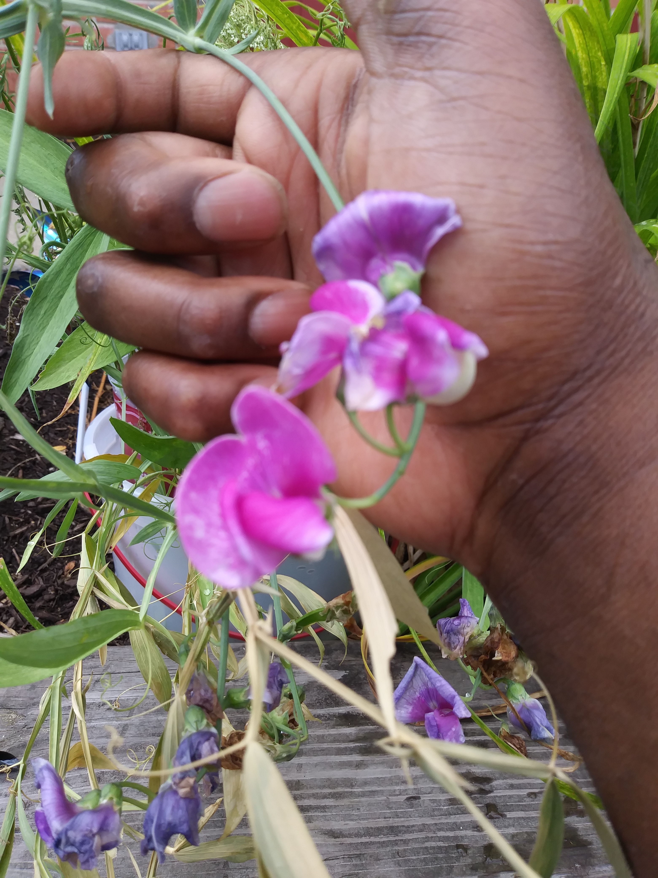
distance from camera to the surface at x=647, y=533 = 28.5 cm.
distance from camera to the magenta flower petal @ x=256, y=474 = 18.6 cm.
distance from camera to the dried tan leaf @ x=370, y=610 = 19.1 cm.
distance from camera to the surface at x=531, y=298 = 26.3 cm.
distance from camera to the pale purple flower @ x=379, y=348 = 18.8 cm.
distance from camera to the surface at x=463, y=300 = 26.2 cm.
